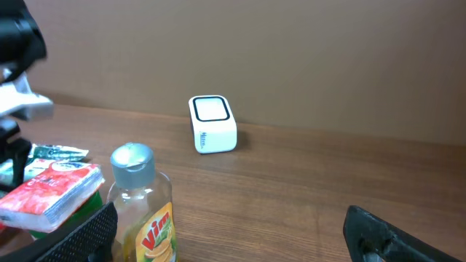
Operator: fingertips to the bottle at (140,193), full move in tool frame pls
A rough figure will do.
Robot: 7 cm left; 5 cm down; 8 cm forward
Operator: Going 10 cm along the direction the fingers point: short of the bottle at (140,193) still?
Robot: no
